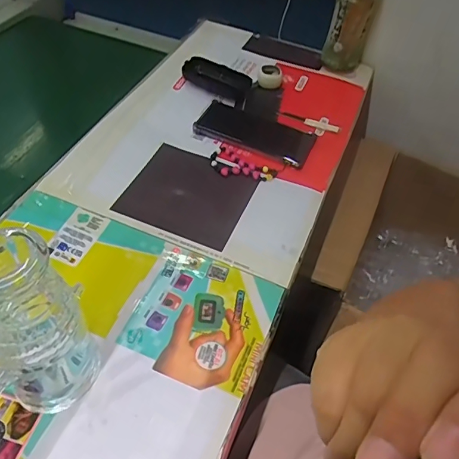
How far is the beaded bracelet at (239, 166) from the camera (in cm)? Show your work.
Edges: (214, 151), (269, 180)
True size ≈ 8.4 cm
Apparent size = √((269 - 214)² + (180 - 151)²) = 62 px
Focal length ≈ 450 px
Depth = focal length · true size / apparent size = 450 · 8.4 / 62 = 61.0 cm
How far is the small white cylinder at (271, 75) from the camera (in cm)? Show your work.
Edges: (257, 77), (282, 77)
True size ≈ 4.1 cm
Apparent size = 282 - 257 = 25 px
Depth = focal length · true size / apparent size = 450 · 4.1 / 25 = 73.8 cm
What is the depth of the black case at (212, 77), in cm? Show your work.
Edges: (183, 64), (248, 92)
True size ≈ 11.3 cm
Apparent size = √((248 - 183)² + (92 - 64)²) = 71 px
Depth = focal length · true size / apparent size = 450 · 11.3 / 71 = 71.6 cm
